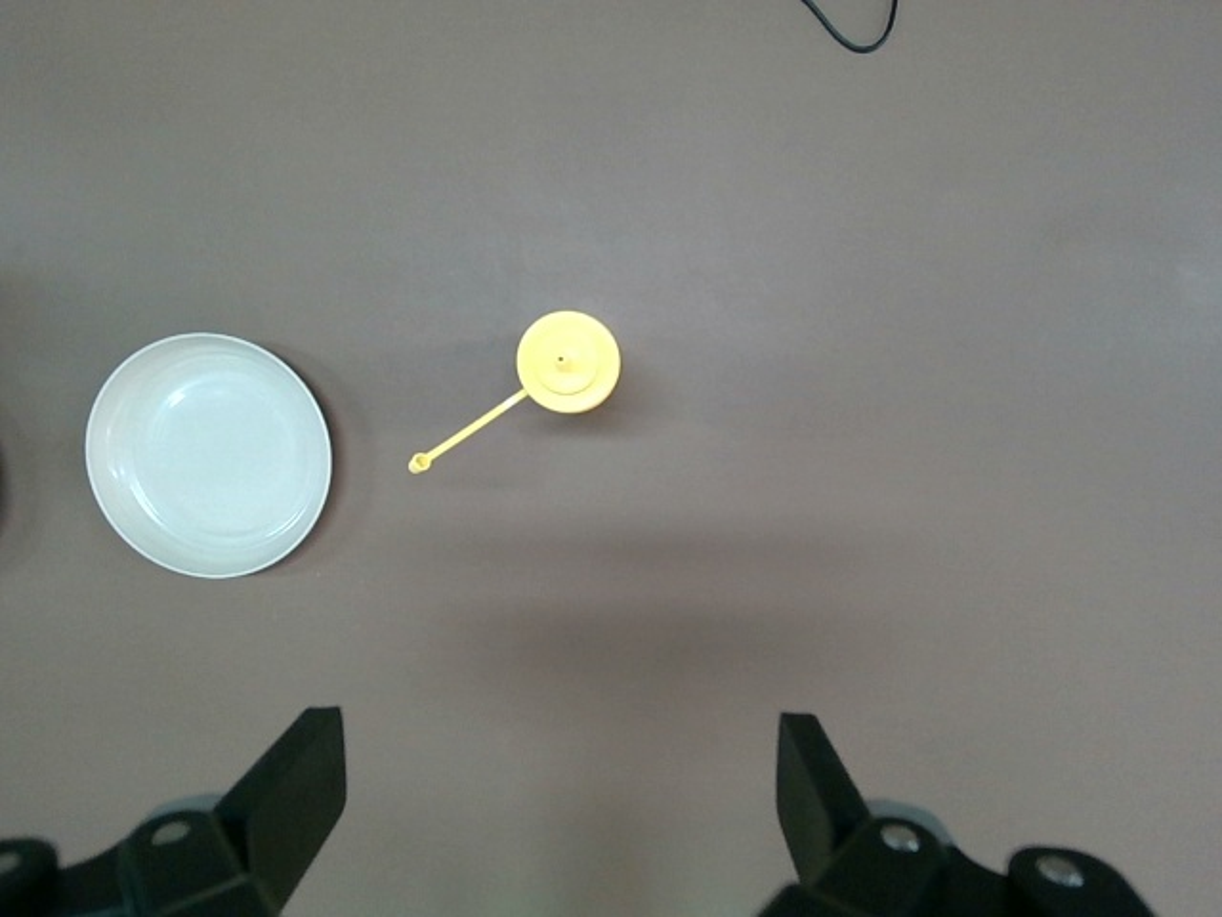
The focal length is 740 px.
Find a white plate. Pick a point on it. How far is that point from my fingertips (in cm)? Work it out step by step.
Where the fingertips would meet: at (567, 730), depth ≈ 16.4 cm
White plate: at (205, 438), depth ≈ 60.9 cm
Forward = object depth - fingertip depth = 60.9 - 16.4 = 44.5 cm
Right of the fingertips ≈ -33.0 cm
Down from the fingertips ≈ -7.9 cm
Straight-line distance = √(forward² + right² + down²) = √(44.5² + (-33.0)² + (-7.9)²) = 56.0 cm
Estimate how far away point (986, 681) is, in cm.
63.9
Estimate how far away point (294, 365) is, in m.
0.609
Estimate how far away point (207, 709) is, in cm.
64.0
